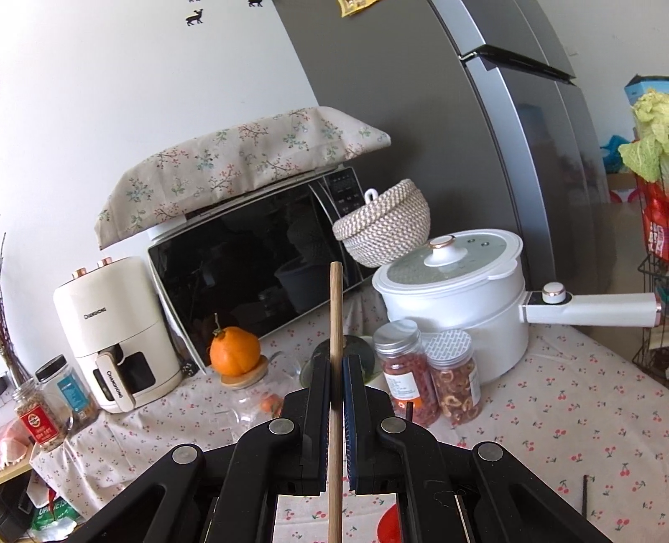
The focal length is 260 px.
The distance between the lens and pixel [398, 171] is 77.6 cm.
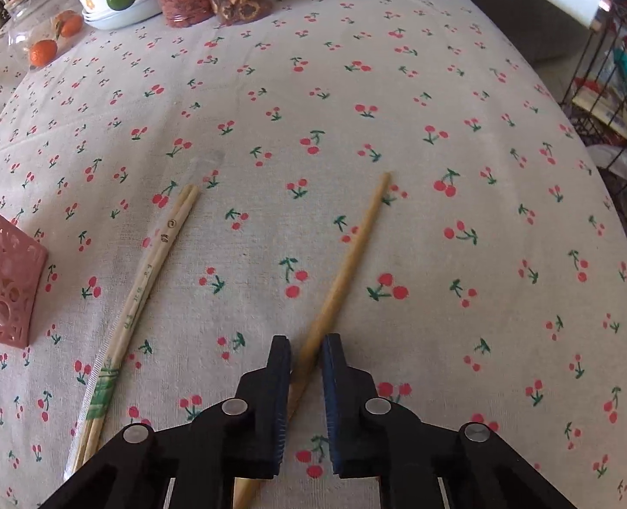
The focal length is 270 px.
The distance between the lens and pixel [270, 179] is 15.9 cm.
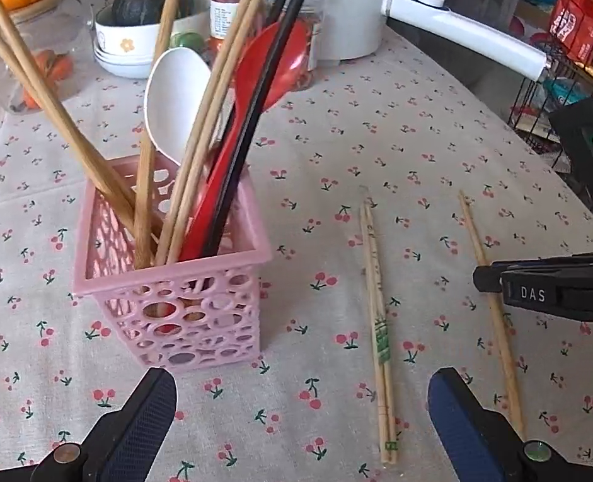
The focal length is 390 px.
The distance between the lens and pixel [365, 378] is 21.4 cm.
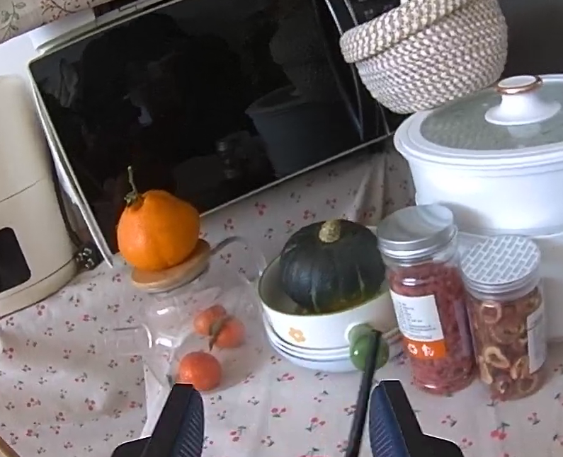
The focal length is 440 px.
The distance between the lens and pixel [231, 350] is 55.2 cm.
